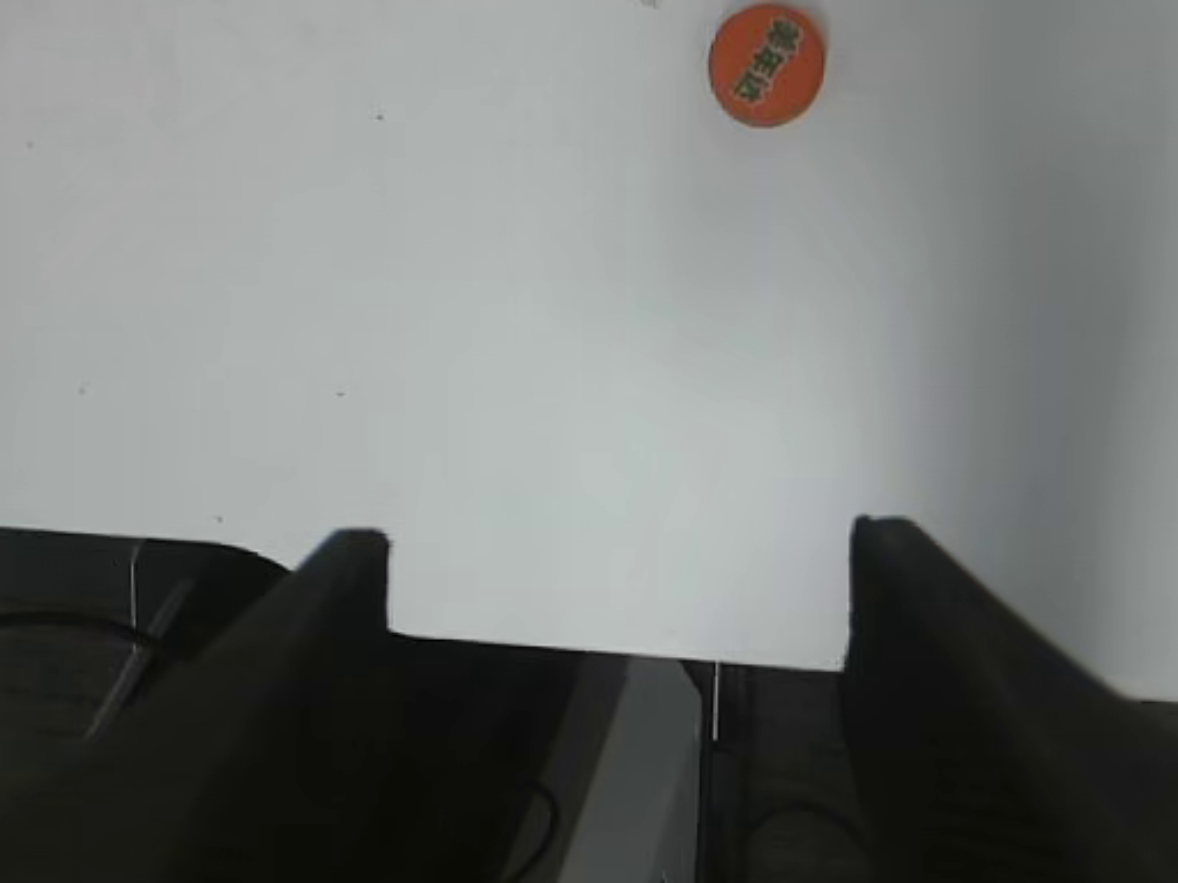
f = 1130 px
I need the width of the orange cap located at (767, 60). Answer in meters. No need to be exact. Approx. 0.03 m.
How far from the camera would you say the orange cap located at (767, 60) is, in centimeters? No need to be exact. Approx. 28 cm.
